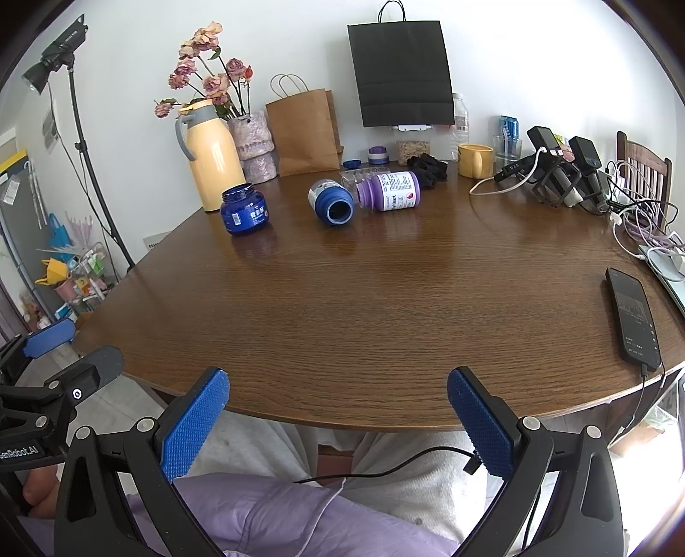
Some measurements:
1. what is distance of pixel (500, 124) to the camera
579 mm
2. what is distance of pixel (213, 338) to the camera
260 mm
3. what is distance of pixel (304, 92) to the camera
608 mm
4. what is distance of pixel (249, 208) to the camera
423 mm
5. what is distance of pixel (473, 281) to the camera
264 mm
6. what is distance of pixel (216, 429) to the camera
316 mm
